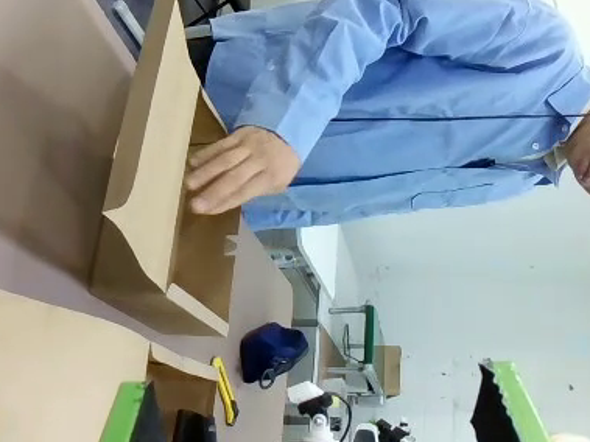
point (579, 98) distance from lens: 0.796 metres
depth reading for point (523, 347): 3.383 metres
distant one of point (439, 161), point (73, 123): point (439, 161)
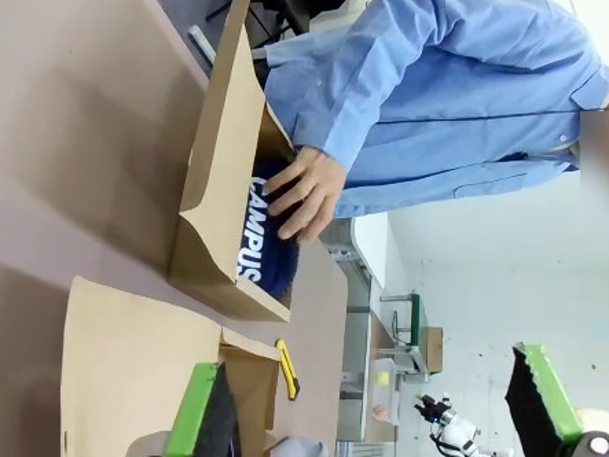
point (37, 243) distance from lens: 0.370 metres
depth reading for point (597, 151): 0.681 metres
distant one of point (215, 150), point (535, 72): point (535, 72)
